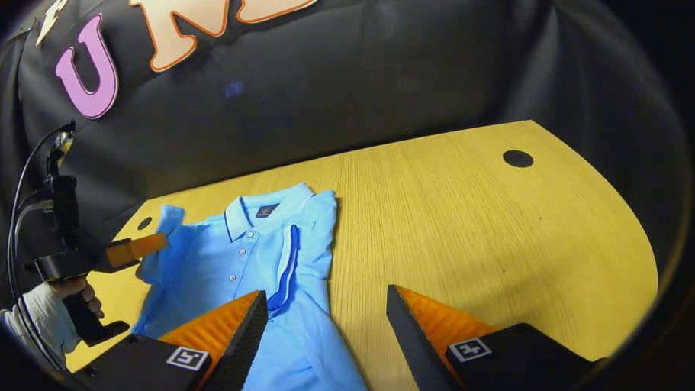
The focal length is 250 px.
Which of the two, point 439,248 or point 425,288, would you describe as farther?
point 439,248

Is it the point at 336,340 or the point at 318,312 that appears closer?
the point at 336,340

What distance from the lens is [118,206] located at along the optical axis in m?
0.51

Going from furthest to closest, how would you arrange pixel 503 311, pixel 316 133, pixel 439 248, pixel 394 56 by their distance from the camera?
pixel 316 133 > pixel 394 56 > pixel 439 248 > pixel 503 311

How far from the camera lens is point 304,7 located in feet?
0.94

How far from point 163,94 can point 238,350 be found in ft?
1.71

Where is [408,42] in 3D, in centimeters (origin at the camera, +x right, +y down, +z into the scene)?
(11.6, -30.2, 34.0)

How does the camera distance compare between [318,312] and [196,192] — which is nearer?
[318,312]

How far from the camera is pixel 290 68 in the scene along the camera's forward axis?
0.36 metres

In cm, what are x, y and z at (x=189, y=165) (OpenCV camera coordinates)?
(-35.8, -7.7, 46.9)

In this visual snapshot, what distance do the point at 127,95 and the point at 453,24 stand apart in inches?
26.94

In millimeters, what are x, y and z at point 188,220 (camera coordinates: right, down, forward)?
(-323, 61, 422)

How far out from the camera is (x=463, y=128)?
47.2cm

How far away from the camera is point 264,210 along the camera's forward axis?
0.39 m

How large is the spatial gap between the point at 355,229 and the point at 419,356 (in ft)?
0.75

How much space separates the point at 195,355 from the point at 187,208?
19.77 inches

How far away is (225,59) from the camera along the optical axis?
0.33m

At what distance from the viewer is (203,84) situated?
1.169 feet

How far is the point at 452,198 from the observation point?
1.016 feet

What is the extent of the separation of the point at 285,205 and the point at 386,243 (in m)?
0.18

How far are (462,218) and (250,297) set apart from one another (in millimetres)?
253

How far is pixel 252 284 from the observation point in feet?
0.85

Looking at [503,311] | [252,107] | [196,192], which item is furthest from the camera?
[196,192]
